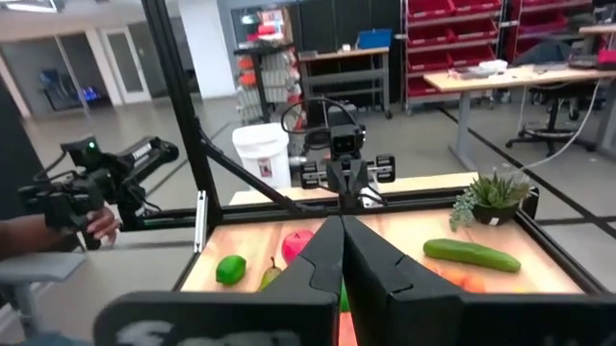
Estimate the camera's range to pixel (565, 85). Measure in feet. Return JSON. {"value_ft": 8.4}
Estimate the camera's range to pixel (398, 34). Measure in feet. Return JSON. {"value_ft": 13.4}
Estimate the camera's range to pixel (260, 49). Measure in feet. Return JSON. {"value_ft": 8.0}
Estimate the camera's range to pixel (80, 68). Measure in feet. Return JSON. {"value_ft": 15.7}
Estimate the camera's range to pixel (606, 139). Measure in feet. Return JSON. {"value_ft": 8.6}
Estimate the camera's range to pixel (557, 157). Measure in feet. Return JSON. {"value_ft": 8.8}
